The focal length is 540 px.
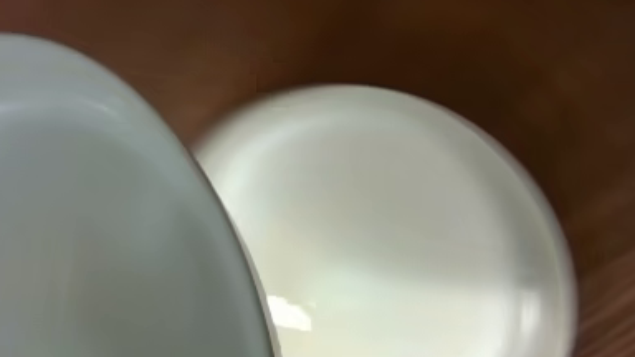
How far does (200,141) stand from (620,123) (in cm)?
18.6

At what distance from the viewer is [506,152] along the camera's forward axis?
22.8 centimetres

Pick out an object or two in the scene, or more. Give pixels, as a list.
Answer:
- held plate (25, 286)

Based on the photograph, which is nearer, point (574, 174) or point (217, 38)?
point (574, 174)

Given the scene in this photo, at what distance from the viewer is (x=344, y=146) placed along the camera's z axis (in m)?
0.250

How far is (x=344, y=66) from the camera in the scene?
24.7 centimetres

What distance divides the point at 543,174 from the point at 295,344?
140 mm

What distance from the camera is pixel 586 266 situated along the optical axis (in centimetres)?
22.2

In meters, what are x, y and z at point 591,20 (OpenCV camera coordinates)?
(0.104, -0.060, 0.216)

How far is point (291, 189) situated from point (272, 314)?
0.216ft

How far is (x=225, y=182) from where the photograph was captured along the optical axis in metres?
0.271

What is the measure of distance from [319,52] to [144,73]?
0.097 metres

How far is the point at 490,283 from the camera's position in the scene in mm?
235

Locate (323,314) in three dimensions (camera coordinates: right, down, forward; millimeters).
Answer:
(3, 67, 260)

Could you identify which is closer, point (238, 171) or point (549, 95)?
point (549, 95)

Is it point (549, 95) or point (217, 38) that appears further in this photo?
point (217, 38)

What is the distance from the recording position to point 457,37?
9.10 inches

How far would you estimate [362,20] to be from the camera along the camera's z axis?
0.798 ft
